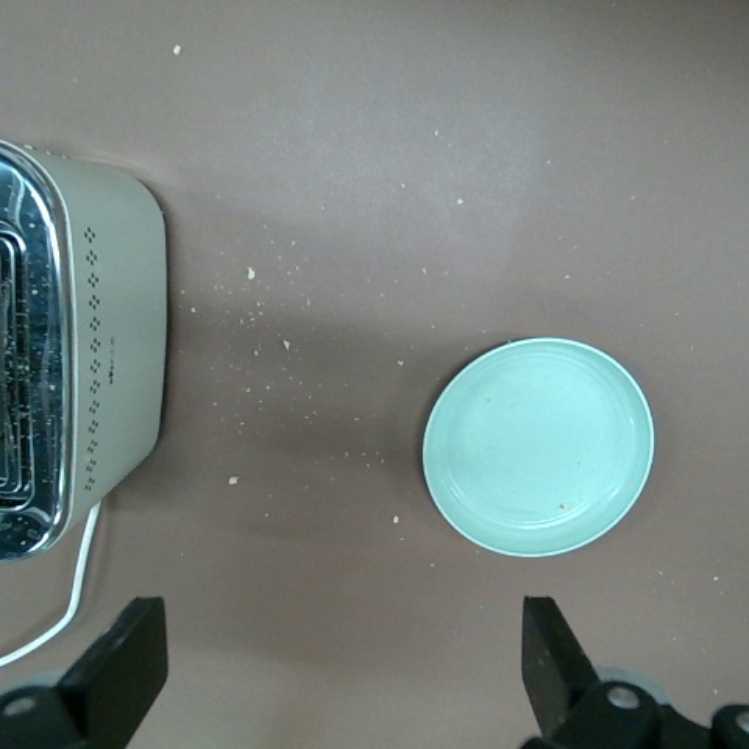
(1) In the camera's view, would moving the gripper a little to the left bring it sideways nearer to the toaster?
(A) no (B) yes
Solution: B
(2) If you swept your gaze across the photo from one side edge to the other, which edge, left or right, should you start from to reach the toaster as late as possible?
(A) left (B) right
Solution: B
